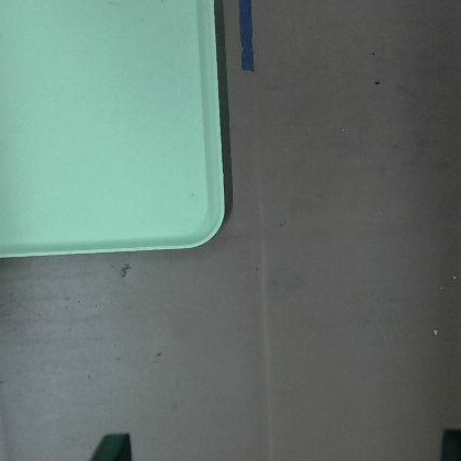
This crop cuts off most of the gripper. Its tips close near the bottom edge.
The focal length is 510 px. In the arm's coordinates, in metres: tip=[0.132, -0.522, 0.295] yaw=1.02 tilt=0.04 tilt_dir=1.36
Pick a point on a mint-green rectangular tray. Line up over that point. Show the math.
Mint-green rectangular tray: at (47, 119)
Spot straight below the gripper: (251, 296)
Gap right in the picture ≈ -0.165 m
Gap up in the picture ≈ 0.156 m
Picture right, in the arm's axes = (cos(yaw), sin(yaw)) = (cos(1.02), sin(1.02)) = (0.523, 0.852)
Picture up, in the arm's axes = (-sin(yaw), cos(yaw)) = (-0.852, 0.523)
Move = gap right × picture right + gap up × picture up = -0.165 × (0.523, 0.852) + 0.156 × (-0.852, 0.523) = (-0.219, -0.059) m
Target = tip + move = (0.132, -0.522) + (-0.219, -0.059) = (-0.087, -0.581) m
Length of the move = √((-0.219)² + (-0.059)²) = 0.227 m
Lined up before the move (within 0.02 m)? 0.227 ≥ 0.02, so no
